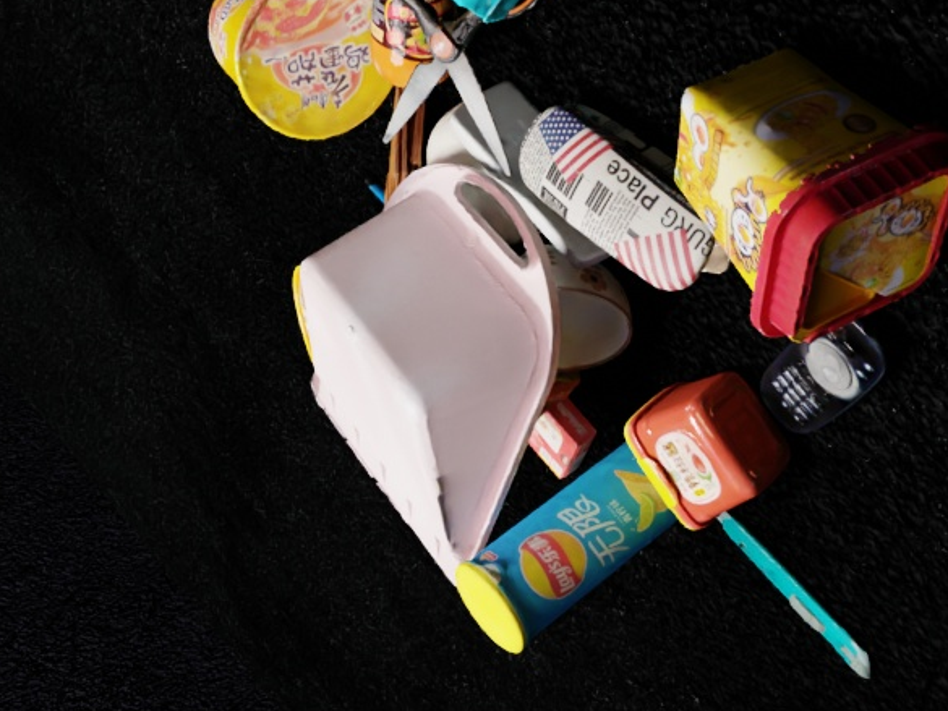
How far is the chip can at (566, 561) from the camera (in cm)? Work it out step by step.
Opposite edges: (474, 620), (653, 483)
True size parallel to the image plane ≈ 16.1 cm
Size in the image = √((653 − 474)² + (620 − 483)²) = 225 px
Focal length ≈ 1490 px
Distance = focal length × true size / size in the image = 1490 × 16.1 / 225 = 106.6 cm
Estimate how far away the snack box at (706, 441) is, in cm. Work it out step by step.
Opposite edges: (671, 386), (746, 503)
True size parallel to the image plane ≈ 9.5 cm
Size in the image = √((746 − 671)² + (503 − 386)²) = 139 px
Distance = focal length × true size / size in the image = 1490 × 9.5 / 139 = 101.8 cm
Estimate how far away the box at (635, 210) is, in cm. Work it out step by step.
Opposite edges: (530, 124), (722, 271)
True size parallel to the image plane ≈ 15.6 cm
Size in the image = √((722 − 530)² + (271 − 124)²) = 242 px
Distance = focal length × true size / size in the image = 1490 × 15.6 / 242 = 96.0 cm
